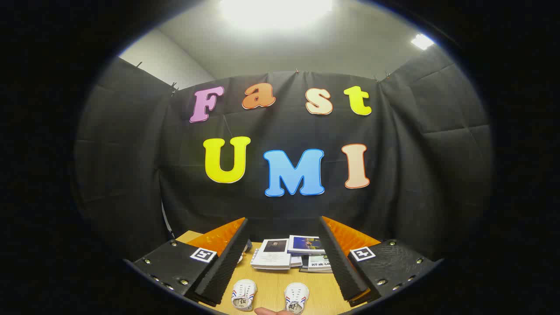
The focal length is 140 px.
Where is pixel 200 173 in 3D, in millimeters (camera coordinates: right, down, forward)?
(-579, 84, 872)

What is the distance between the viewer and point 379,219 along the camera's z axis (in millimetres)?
777

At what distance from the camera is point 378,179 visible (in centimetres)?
80.0

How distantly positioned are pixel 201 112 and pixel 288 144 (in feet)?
2.52

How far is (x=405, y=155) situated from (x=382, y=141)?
0.20m

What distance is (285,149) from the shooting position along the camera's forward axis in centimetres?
85.8

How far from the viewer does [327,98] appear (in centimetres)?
86.8

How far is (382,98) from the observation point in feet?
2.45

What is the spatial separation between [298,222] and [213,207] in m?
0.57

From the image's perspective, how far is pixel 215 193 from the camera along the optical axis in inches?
33.72

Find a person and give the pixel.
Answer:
[267,311]

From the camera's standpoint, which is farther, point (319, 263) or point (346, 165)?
point (346, 165)

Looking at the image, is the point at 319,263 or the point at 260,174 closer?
the point at 319,263

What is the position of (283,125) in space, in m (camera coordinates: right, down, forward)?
(-0.004, -0.273, 0.873)

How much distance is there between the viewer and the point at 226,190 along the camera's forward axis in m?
0.85

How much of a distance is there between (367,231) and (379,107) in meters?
1.02

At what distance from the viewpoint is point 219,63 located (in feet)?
6.84

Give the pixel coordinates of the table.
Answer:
(271, 283)
